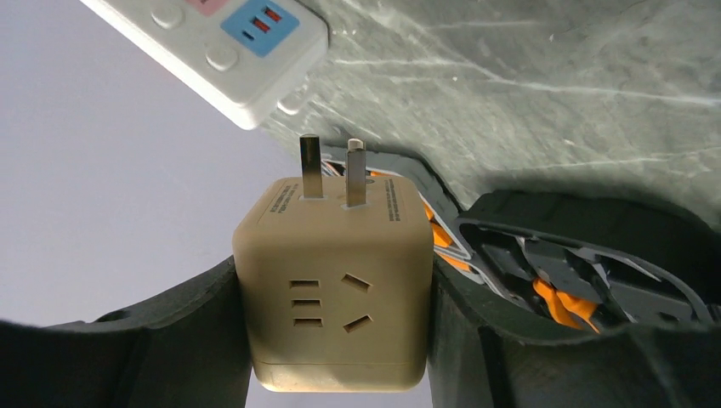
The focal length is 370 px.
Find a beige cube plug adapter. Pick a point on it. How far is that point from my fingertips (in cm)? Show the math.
Where the fingertips would meet: at (344, 249), depth ≈ 14.9 cm
Beige cube plug adapter: at (334, 235), depth ≈ 9.9 cm
Forward = object depth − fingertip depth = 9.9 − 14.9 = -5.0 cm
Right of the fingertips ≈ -0.1 cm
Down from the fingertips ≈ -1.0 cm
Total distance = √(forward² + right² + down²) = √((-5.0)² + (-0.1)² + (-1.0)²) = 5.1 cm
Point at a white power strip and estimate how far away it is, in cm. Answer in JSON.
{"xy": [241, 47], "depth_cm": 20.8}
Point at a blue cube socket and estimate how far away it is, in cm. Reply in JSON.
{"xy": [261, 23], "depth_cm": 21.4}
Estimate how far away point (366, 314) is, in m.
0.104
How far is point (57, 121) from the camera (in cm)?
47.5
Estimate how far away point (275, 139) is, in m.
0.595
